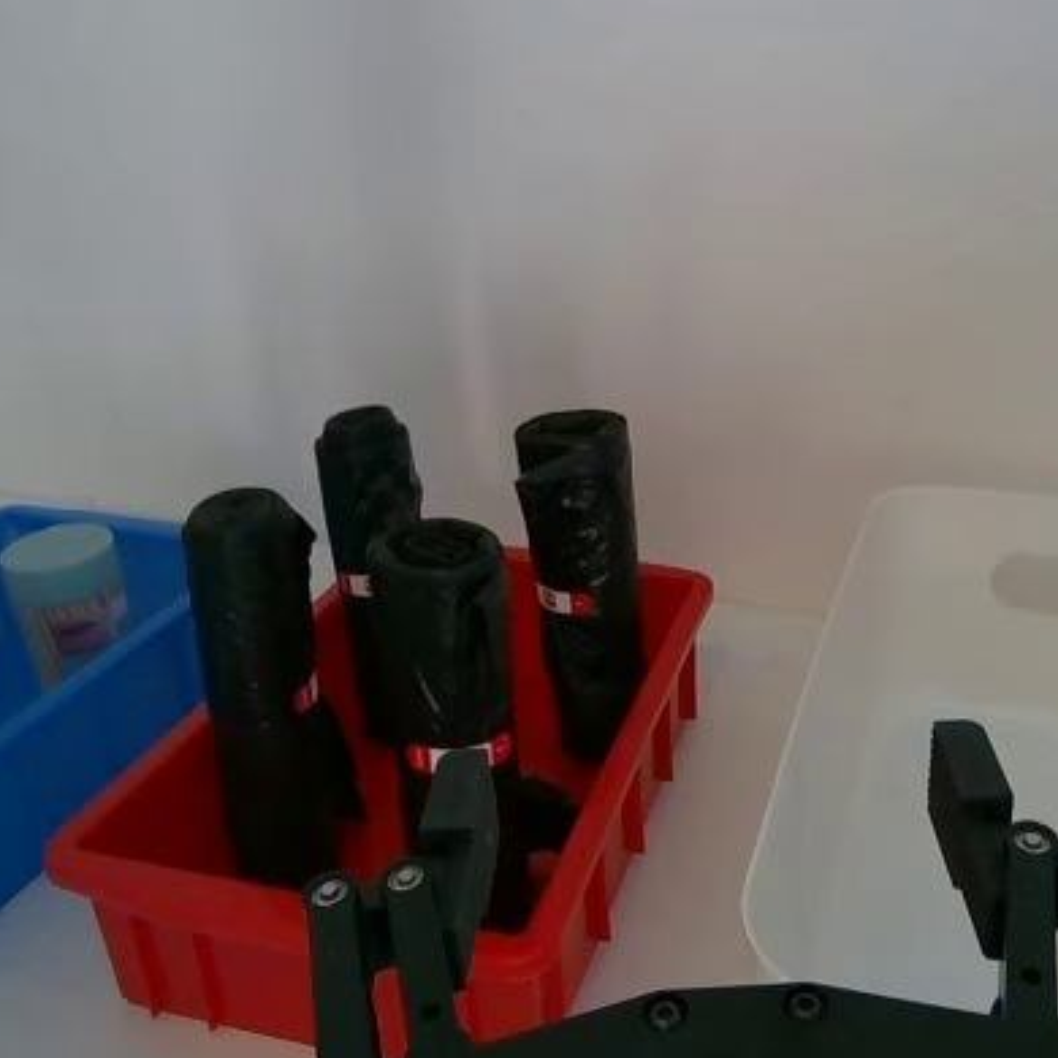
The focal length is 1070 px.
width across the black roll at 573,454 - 40 mm
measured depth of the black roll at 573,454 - 425 mm
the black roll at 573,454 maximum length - 158 mm
